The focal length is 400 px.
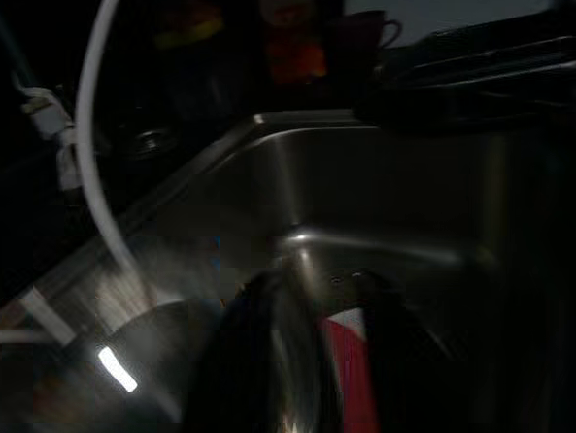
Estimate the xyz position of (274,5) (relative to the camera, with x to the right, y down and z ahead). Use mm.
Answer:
(-20, -296, 552)

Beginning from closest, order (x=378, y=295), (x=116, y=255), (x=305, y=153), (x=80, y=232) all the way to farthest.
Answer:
(x=378, y=295) < (x=116, y=255) < (x=80, y=232) < (x=305, y=153)

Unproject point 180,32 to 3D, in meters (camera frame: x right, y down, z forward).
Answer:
(-0.139, -0.237, 0.505)

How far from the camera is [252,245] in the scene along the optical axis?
0.553 m

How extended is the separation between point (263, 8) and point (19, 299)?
46.8 centimetres

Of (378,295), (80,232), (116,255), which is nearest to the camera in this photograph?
(378,295)

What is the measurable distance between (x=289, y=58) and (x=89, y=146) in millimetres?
385

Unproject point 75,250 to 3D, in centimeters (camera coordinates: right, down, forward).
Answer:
(-20.2, 3.2, 36.9)

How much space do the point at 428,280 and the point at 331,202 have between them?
173mm

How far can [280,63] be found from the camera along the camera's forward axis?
59.4 cm

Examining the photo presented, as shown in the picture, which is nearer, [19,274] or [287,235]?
[19,274]

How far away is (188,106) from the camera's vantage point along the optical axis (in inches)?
22.01

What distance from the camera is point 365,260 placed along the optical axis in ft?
1.842

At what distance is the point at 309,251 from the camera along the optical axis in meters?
0.595

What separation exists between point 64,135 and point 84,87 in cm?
10.4

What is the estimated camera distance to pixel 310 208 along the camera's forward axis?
23.26 inches

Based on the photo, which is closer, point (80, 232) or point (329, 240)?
point (80, 232)

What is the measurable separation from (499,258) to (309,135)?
0.286 metres

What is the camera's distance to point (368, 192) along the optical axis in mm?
548

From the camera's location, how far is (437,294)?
0.486 metres

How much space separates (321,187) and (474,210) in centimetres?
20.4

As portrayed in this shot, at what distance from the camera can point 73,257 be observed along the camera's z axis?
364 mm
